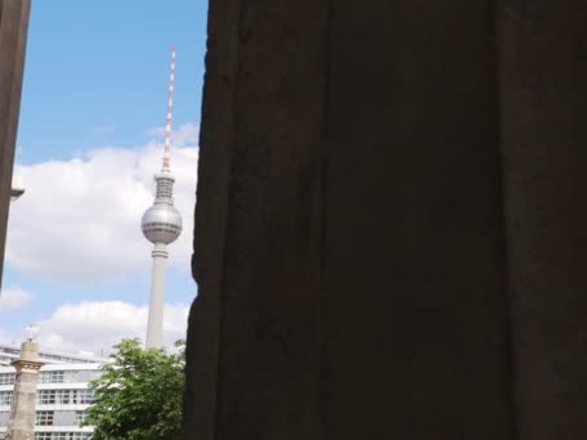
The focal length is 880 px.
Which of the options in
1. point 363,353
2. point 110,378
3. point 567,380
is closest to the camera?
point 567,380

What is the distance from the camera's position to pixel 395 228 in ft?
5.95

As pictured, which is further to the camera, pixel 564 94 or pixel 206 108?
pixel 206 108

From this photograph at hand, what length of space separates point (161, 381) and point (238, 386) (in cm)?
2717

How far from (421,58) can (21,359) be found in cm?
2163

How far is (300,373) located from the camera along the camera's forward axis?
1.86 meters

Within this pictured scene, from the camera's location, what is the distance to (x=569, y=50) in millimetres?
1664

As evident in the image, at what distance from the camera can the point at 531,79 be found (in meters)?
1.70

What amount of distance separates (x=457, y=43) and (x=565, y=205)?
444 millimetres

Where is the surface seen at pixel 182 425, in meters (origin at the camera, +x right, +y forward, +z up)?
(-0.26, 2.01, -0.47)

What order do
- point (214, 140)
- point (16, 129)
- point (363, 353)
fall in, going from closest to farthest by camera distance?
point (363, 353) < point (214, 140) < point (16, 129)

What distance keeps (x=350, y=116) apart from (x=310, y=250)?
0.31m

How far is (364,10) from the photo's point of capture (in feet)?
6.55

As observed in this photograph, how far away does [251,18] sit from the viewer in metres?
2.14

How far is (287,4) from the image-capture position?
2118mm

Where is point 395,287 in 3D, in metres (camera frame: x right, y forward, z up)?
(0.21, 1.78, -0.14)

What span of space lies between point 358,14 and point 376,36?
82 millimetres

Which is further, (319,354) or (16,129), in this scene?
(16,129)

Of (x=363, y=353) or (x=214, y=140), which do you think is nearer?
(x=363, y=353)

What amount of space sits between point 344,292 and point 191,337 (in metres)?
0.42

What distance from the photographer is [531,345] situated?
1568 mm

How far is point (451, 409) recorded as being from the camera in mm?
1662

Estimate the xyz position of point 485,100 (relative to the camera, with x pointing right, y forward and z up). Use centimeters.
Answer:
(39, 177, 24)
